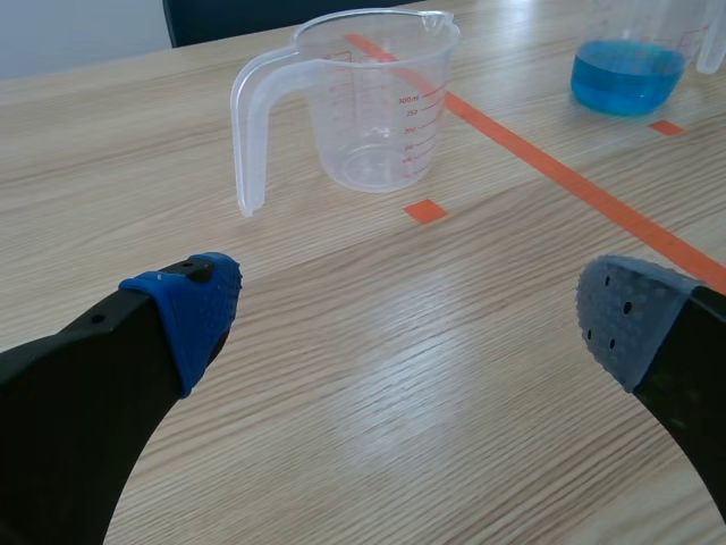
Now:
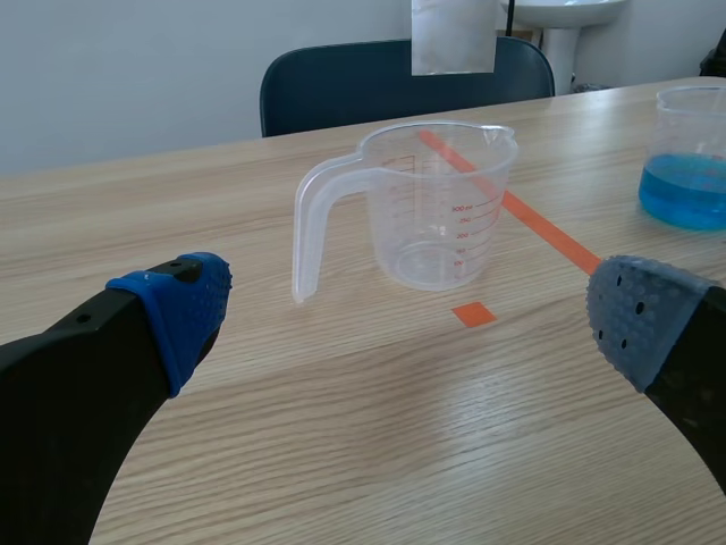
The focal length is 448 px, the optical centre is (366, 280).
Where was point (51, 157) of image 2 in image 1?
out of view
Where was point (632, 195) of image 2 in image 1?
[564, 86]
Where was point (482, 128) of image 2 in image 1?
[420, 15]
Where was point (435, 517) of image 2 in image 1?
[412, 396]
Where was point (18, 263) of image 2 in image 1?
out of view
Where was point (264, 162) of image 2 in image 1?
[181, 76]
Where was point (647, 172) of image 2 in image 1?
[578, 59]
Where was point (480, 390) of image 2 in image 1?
[440, 280]
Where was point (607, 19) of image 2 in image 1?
out of view
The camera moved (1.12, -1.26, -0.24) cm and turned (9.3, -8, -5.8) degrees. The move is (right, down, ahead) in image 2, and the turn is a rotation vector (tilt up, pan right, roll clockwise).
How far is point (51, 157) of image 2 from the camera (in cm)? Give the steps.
In image 1: out of view, so can't triangulate
Depth by eye ~ 85.4 cm
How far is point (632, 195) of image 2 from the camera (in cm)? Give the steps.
In image 1: (564, 86)
Lens distortion: small
Without the rotation = (564, 86) rotated by (-9.3, 8, 5.8) degrees = (647, 180)
Disparity in x = 647 - 632 = 15 px
Pixels from centre = 647 - 366 = 281 px
Depth = (focal length * move right - pixels from centre * move ahead) / disparity = (448 * 1.12 - 281 * (-0.24)) / 15 = (501.76 - (-67.44)) / 15 = 569.2 / 15 = 37.9 cm
